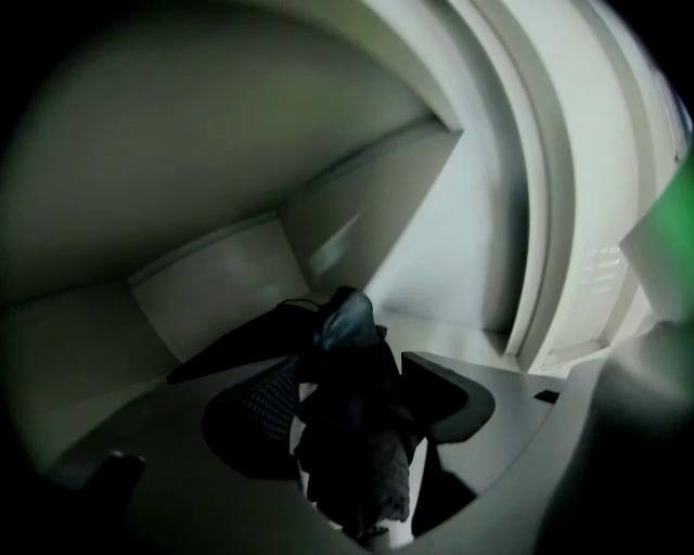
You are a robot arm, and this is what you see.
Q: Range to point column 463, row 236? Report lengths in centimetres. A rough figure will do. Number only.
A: 12
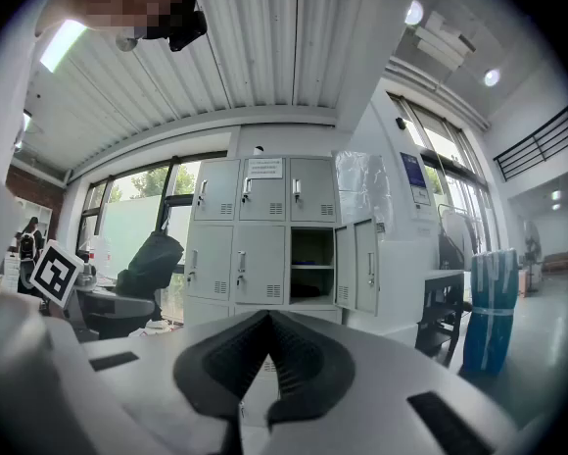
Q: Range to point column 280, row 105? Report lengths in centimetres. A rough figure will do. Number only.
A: 149
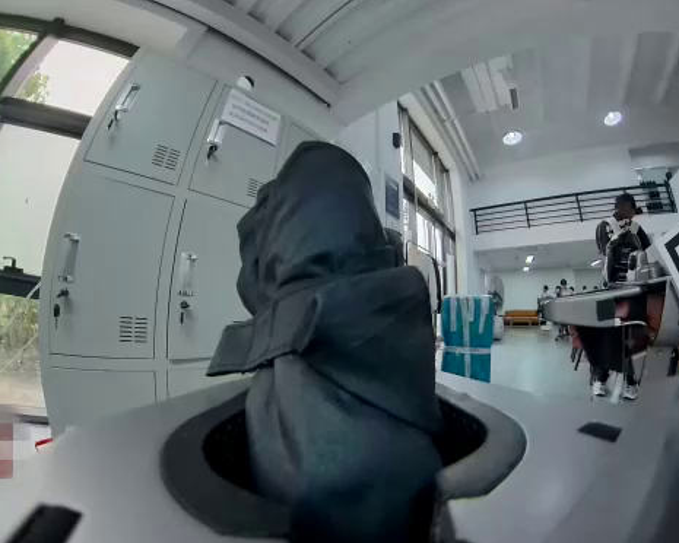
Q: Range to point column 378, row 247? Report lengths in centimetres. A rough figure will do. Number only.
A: 9
